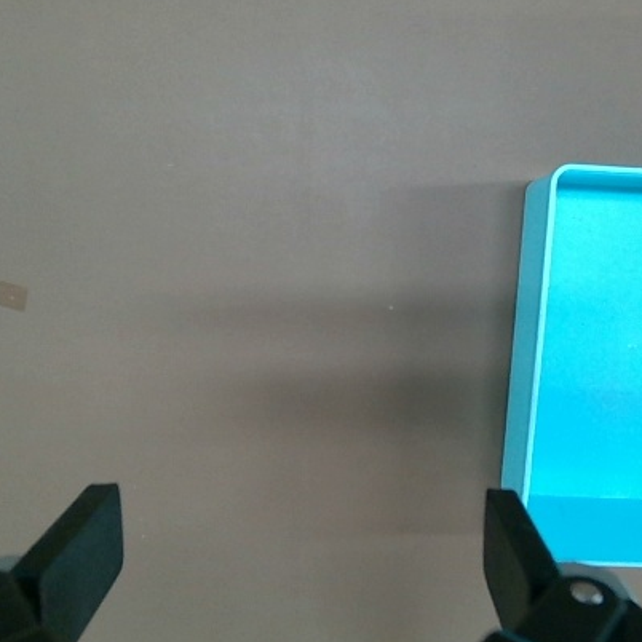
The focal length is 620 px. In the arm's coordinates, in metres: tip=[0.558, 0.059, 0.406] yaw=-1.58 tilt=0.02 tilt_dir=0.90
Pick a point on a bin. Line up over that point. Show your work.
Bin: at (531, 358)
Where the gripper would land: (342, 297)
Gap right in the image ≈ 0.155 m
Gap up in the image ≈ -0.043 m
Image right, in the arm's axes = (cos(yaw), sin(yaw)) = (cos(-1.58), sin(-1.58)) = (-0.009, -1.000)
Image up, in the arm's axes = (-sin(yaw), cos(yaw)) = (1.000, -0.009)
Move = gap right · image right + gap up · image up = 0.155 · (-0.009, -1.000) + (-0.043) · (1.000, -0.009) = (-0.044, -0.155) m
Goal = tip + move = (0.558, 0.059) + (-0.044, -0.155) = (0.514, -0.096) m
Length of the move = √((-0.044)² + (-0.155)²) = 0.161 m
Lined up to begin with (within 0.02 m)? 0.161 ≥ 0.02, so no
